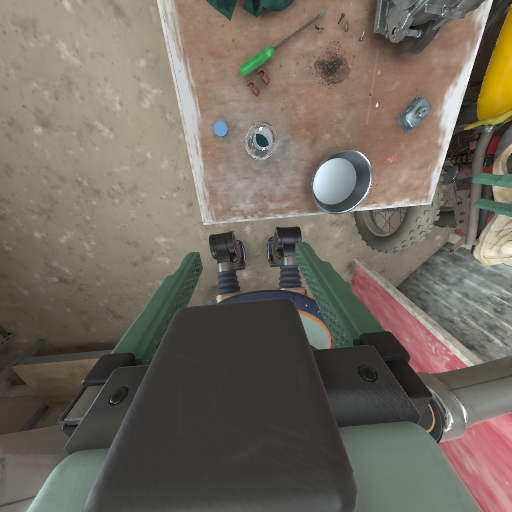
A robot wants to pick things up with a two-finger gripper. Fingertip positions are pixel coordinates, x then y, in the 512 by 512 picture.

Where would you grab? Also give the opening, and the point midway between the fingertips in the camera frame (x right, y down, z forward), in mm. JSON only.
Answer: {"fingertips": [[213, 138], [229, 119]], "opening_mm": 57, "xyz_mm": [-85, -310, 478]}

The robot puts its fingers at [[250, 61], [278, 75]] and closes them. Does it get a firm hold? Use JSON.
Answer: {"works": false, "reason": "finger_hits_object"}

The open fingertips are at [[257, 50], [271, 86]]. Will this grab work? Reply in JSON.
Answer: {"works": true}

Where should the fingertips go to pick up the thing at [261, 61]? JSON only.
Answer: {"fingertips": [[278, 35], [283, 52]]}

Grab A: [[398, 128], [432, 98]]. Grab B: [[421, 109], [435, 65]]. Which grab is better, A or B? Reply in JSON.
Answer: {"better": "A", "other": "finger_hits_object"}

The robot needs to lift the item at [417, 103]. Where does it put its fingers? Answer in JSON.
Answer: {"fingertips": [[408, 102], [421, 123]]}

